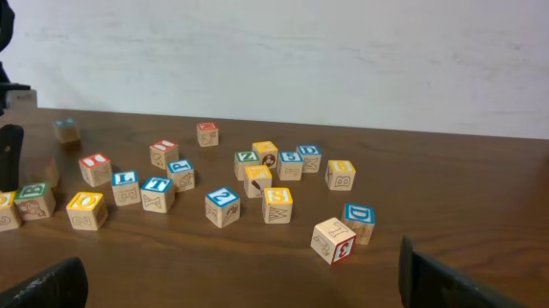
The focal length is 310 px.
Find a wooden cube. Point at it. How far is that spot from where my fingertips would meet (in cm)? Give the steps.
Where the fingertips would meet: at (240, 285), depth ≈ 9.5 cm
Wooden cube: at (332, 244), depth ≈ 30.1 cm
Ahead = object depth - fingertip depth = 30.1 - 9.5 = 20.6 cm
Right of the fingertips ≈ 8.9 cm
Down from the fingertips ≈ 3.5 cm
Total distance = √(ahead² + right² + down²) = √(20.6² + 8.9² + 3.5²) = 22.7 cm
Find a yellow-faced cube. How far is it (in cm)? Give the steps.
Position in the image: (341, 172)
Edge pixels: (340, 160), (340, 190)
Span in the image = 190 - 160 = 30 px
Physical span ≈ 4.0 cm
Depth = focal length × physical span / span in the image = 310 × 4.0 / 30 = 41.3 cm
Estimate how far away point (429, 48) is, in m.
0.528
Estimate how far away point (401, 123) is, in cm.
60.1
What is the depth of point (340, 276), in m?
0.301
